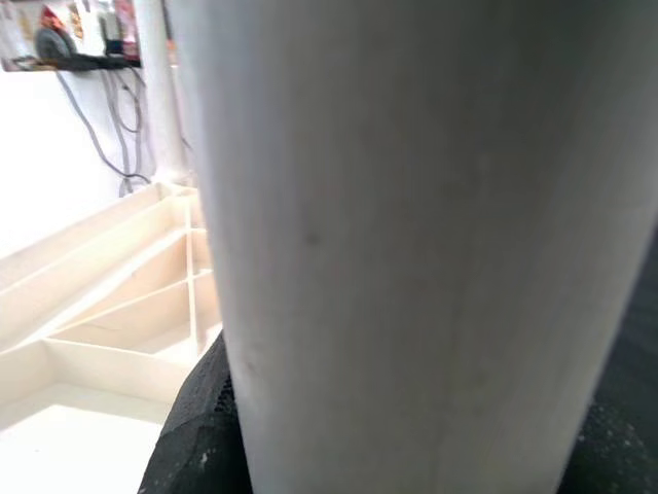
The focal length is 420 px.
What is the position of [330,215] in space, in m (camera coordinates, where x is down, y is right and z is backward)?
(-0.003, 0.000, -0.047)

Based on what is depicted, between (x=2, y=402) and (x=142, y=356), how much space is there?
7.5cm

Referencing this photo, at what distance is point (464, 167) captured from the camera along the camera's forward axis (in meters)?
0.043

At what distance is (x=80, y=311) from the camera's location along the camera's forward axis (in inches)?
10.95

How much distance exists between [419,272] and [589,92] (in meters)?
0.025

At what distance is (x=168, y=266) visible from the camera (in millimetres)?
333

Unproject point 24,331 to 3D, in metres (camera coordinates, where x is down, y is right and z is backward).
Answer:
(0.059, -0.199, -0.269)

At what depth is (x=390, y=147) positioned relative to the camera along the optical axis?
0.141 feet

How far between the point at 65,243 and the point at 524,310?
40.4cm

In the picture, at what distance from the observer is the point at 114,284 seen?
0.303m

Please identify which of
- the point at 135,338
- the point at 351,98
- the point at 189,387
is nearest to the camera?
the point at 351,98

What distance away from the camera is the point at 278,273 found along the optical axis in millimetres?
52

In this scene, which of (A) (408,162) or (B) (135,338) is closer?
(A) (408,162)

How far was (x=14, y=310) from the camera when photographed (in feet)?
0.885

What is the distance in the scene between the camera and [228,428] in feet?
0.201

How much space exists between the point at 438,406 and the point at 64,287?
0.314 m

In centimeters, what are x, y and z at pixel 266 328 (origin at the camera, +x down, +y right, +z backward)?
(1.2, -0.9, -5.6)

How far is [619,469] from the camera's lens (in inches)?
2.29

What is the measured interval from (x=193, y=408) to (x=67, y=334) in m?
0.246

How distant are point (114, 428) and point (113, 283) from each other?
4.70 inches

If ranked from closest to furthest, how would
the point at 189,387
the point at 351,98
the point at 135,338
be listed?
1. the point at 351,98
2. the point at 189,387
3. the point at 135,338

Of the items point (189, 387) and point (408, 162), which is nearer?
point (408, 162)
